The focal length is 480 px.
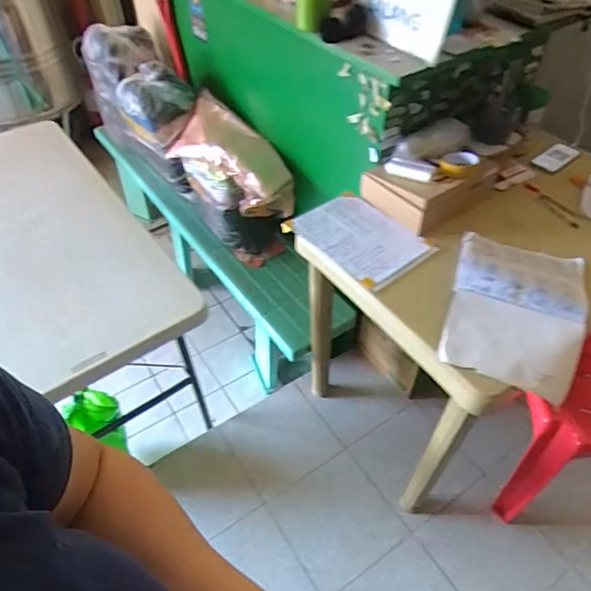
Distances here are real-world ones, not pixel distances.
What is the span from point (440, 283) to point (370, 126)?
41.8cm

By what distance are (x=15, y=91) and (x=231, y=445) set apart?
1687 millimetres

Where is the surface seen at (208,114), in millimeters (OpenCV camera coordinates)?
(-273, -567, 1505)

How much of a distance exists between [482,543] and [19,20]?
2.346 m

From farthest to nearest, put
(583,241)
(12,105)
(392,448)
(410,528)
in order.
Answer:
(12,105) > (392,448) > (410,528) > (583,241)

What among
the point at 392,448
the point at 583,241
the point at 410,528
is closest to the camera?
the point at 583,241

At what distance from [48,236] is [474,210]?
1088 millimetres

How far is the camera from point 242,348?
193.2 cm

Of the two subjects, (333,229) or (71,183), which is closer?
(333,229)

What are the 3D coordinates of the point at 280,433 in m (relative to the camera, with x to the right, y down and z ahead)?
(-0.049, 0.442, 1.536)

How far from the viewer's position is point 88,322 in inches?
45.93

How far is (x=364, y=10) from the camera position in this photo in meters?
0.952

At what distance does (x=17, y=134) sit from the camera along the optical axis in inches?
60.83

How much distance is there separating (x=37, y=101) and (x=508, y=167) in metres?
1.866

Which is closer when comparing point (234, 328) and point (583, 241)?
point (583, 241)

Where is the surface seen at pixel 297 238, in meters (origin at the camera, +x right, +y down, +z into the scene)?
(0.005, -0.131, 1.110)

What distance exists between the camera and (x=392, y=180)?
1138mm

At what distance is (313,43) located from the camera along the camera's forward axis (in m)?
1.037

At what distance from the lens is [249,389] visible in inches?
71.99

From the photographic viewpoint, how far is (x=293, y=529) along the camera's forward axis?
1346mm

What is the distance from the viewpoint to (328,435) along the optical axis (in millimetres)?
1539

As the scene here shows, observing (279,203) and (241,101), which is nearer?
(279,203)

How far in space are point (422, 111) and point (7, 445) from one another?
3.686ft
